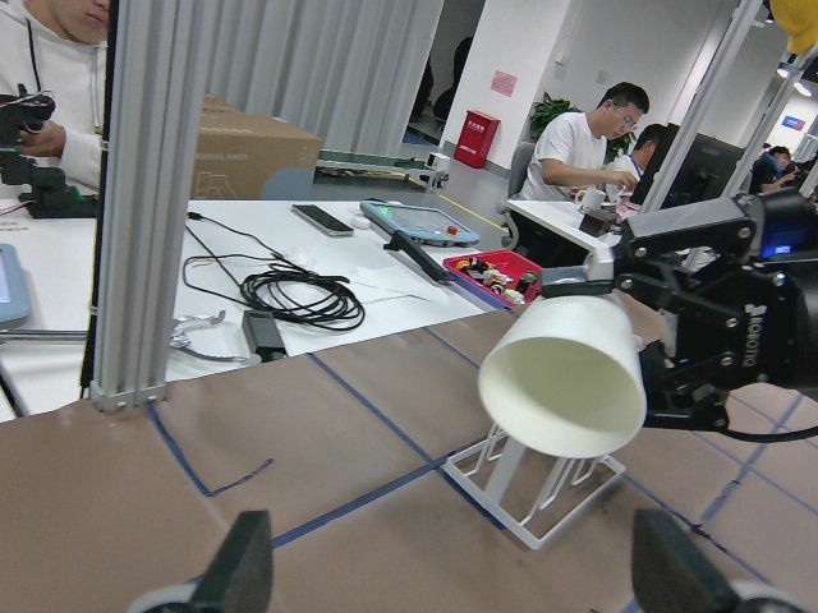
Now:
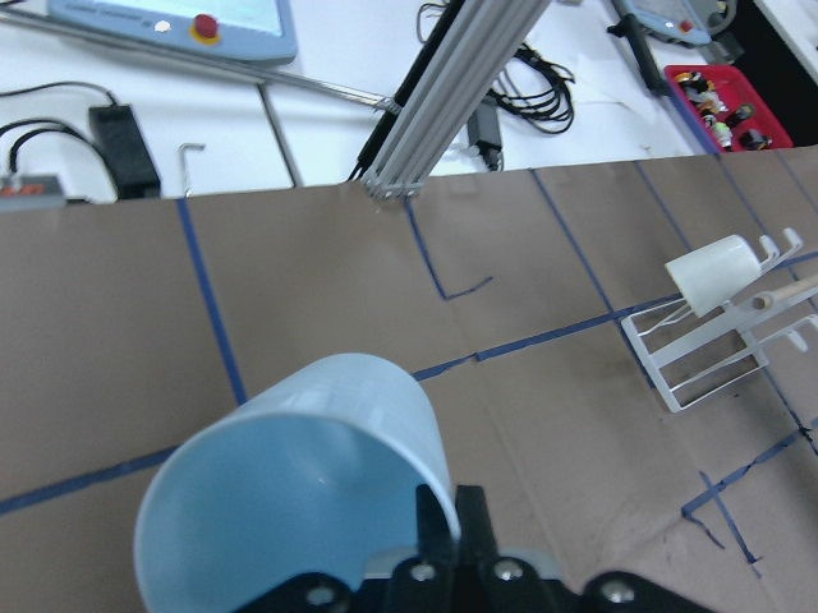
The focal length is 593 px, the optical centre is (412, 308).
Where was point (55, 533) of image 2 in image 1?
out of view
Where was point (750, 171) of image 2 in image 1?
hidden
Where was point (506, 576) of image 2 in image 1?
on the gripper
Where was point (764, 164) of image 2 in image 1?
hidden
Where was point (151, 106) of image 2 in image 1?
out of view
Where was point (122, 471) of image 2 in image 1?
out of view
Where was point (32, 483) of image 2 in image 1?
out of view
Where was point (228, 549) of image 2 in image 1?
out of view
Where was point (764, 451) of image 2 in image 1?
hidden
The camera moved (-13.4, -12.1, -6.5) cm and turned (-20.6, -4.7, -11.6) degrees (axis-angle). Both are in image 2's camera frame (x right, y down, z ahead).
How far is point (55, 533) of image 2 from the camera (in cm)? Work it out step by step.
Same point in image 1: out of view, so can't triangulate
Depth ≈ 40.9 cm
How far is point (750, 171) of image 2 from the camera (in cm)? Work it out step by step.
Same point in image 1: hidden, so can't triangulate
Depth ≈ 116.4 cm
